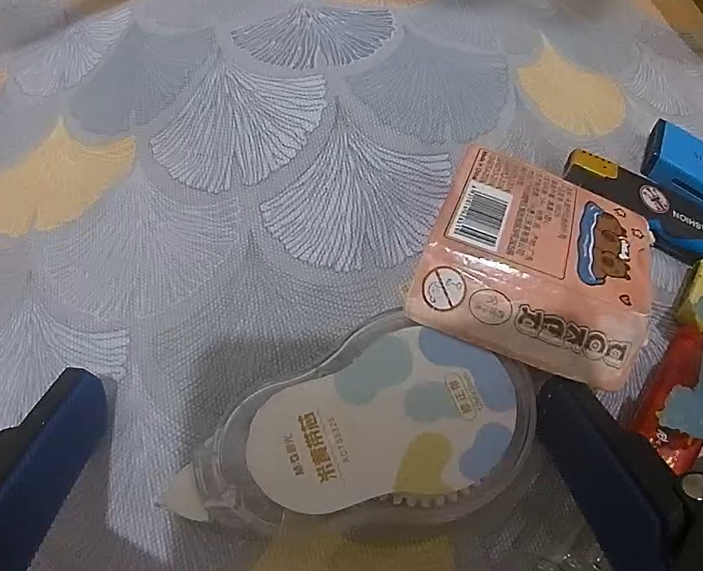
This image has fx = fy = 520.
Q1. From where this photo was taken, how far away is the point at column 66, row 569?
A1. 89 mm

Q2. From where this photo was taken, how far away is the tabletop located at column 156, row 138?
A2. 146 mm

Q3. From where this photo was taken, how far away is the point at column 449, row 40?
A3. 163 mm

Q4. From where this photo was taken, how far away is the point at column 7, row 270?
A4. 124 mm

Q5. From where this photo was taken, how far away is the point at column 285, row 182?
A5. 140 mm

